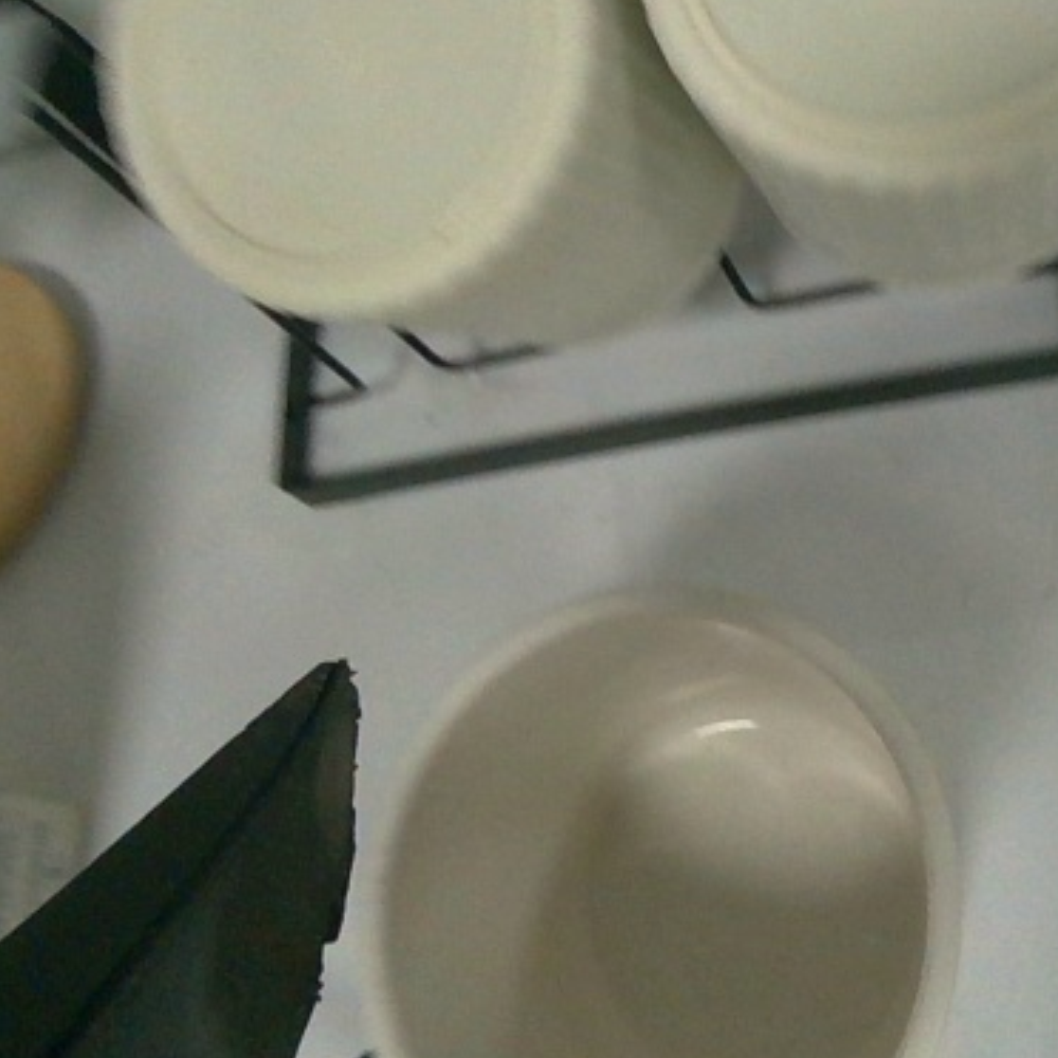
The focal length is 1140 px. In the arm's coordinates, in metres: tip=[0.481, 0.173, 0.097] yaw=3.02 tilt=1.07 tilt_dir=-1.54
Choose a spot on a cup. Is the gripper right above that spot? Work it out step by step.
Cup: pixel (669, 848)
Spot straight below the gripper: (921, 899)
Gap right in the picture: about -0.055 m
Gap up in the picture: about 0.011 m
Picture right, in the arm's axes = (cos(yaw), sin(yaw)) = (cos(3.02), sin(3.02)) = (-0.993, 0.121)
Picture up, in the arm's axes = (-sin(yaw), cos(yaw)) = (-0.121, -0.993)
Move = gap right * picture right + gap up * picture up = -0.055 * (-0.993, 0.121) + 0.011 * (-0.121, -0.993) = (0.053, -0.018) m
Goal = tip + move = (0.481, 0.173) + (0.053, -0.018) = (0.534, 0.155) m
Length of the move = sqrt(0.053^2 + (-0.018)^2) = 0.056 m
Lined up (within 0.02 m)? 0.056 >= 0.02, so no
